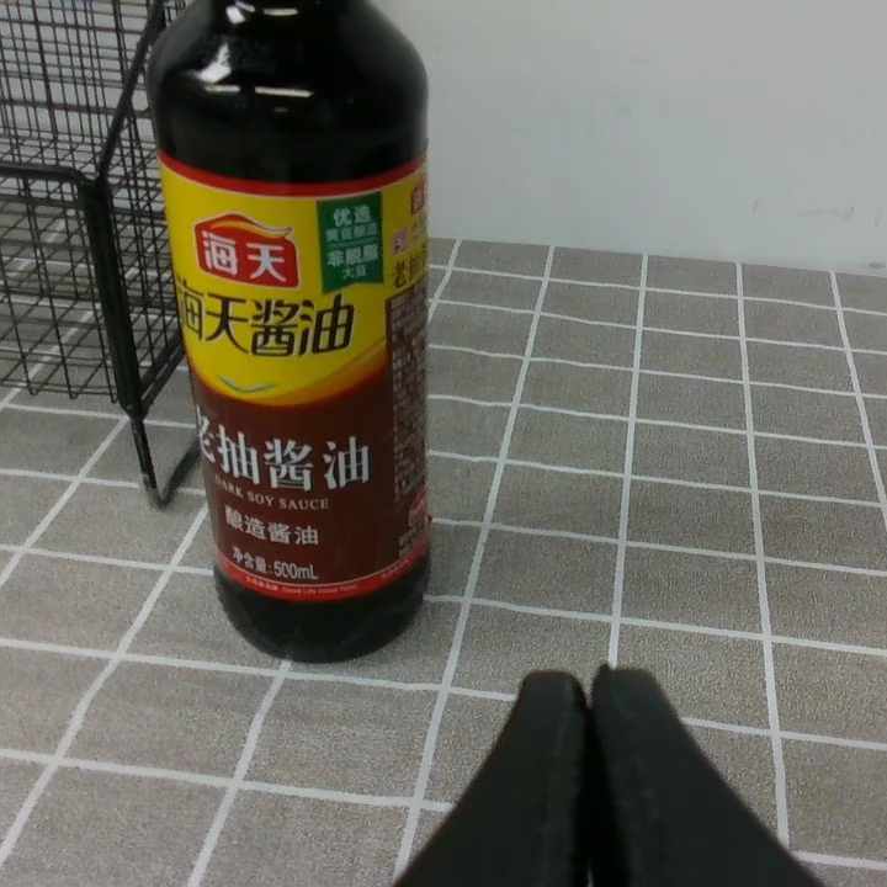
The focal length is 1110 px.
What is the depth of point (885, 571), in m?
0.39
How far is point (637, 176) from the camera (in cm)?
57.8
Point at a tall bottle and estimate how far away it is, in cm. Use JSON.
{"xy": [287, 78], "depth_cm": 22.1}
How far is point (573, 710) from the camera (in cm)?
10.3
